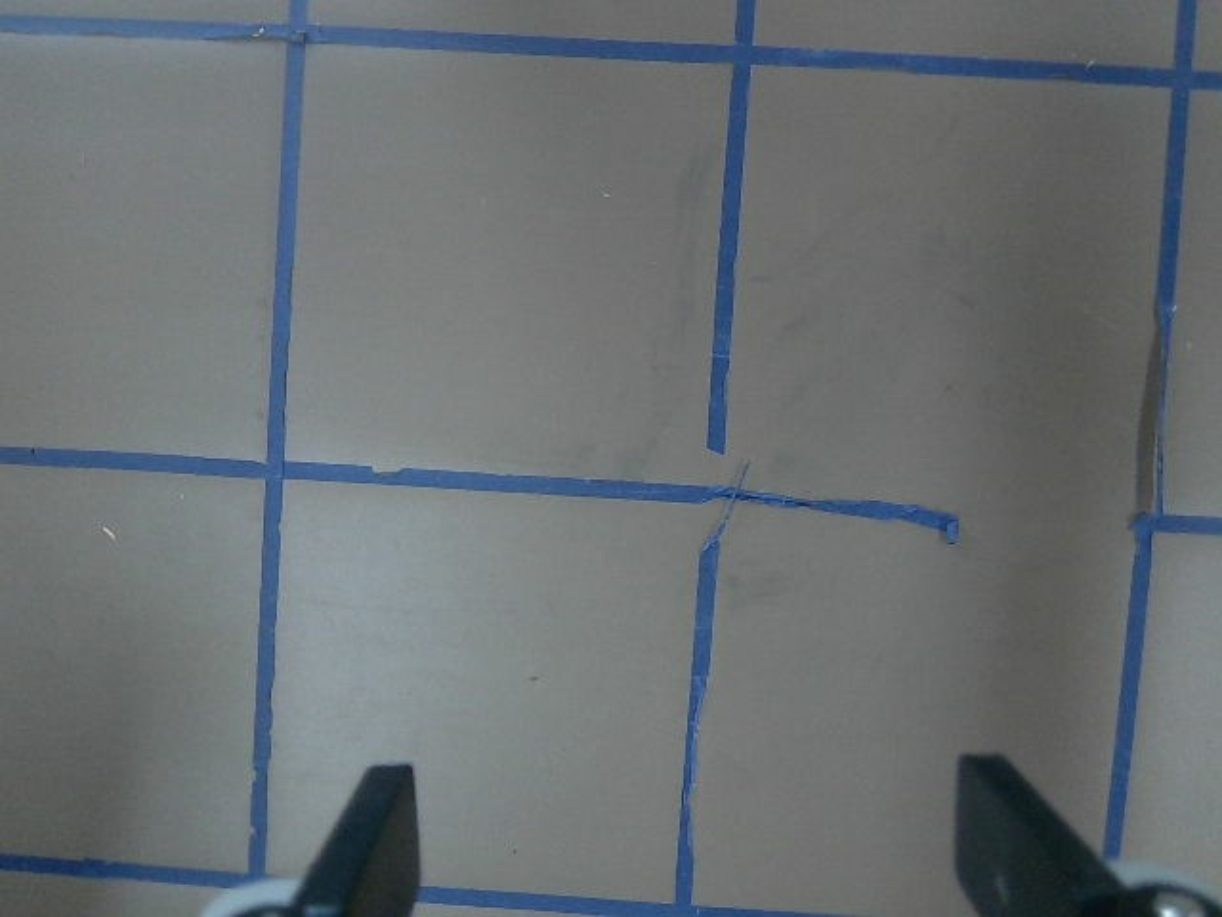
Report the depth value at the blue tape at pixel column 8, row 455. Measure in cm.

Approx. 49.4 centimetres.

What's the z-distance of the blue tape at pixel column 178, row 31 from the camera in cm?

Approx. 48.0 centimetres.

